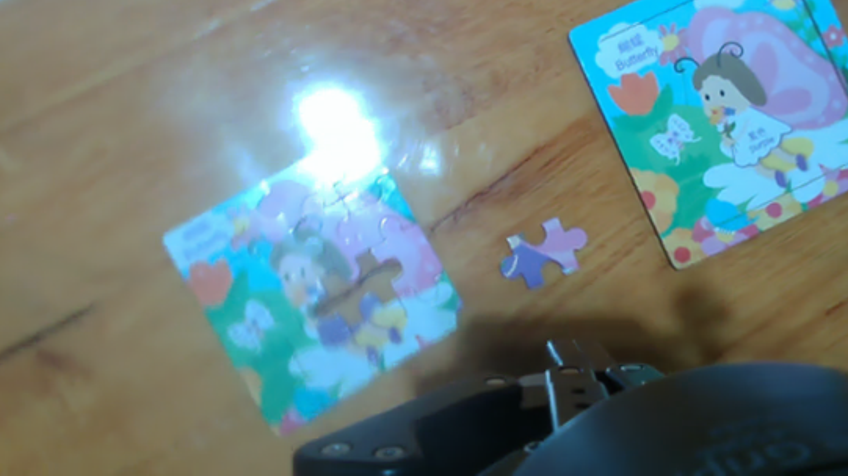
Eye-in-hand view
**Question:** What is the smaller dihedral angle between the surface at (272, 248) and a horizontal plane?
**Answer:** 0°

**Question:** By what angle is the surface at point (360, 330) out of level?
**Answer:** 0°

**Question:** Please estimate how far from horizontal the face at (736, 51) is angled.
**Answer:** 1°

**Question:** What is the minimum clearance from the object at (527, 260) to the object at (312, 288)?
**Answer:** 0.03 m

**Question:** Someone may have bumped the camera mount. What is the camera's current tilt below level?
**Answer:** 88°

